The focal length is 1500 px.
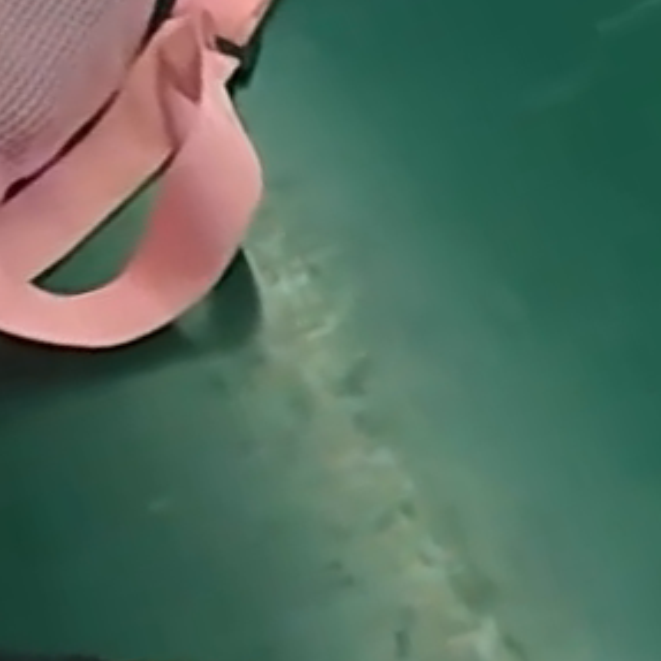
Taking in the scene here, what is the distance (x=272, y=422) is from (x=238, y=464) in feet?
0.059

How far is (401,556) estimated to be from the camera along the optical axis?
454mm

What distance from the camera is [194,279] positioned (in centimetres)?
48.0

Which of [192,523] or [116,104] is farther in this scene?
[116,104]

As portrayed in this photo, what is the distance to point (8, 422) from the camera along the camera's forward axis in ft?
1.561

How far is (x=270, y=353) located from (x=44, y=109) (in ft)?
0.367

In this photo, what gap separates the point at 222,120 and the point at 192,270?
0.049 metres

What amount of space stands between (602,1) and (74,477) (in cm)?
28.2

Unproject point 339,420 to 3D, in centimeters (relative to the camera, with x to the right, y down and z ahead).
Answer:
(0.3, 2.8, 48.0)

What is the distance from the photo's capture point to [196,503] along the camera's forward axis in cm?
46.1

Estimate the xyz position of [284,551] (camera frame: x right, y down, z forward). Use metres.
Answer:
(-0.013, 0.065, 0.453)

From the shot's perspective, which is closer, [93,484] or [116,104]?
[93,484]

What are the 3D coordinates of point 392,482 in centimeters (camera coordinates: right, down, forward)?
(1.9, 4.7, 46.8)

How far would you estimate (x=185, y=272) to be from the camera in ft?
1.575

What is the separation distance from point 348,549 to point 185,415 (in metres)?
0.068

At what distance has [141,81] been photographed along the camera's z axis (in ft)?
1.728

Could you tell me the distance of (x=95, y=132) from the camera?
0.522 meters

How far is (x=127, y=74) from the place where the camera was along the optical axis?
0.527m

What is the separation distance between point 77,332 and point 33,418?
0.030 meters

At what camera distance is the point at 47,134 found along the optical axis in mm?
507
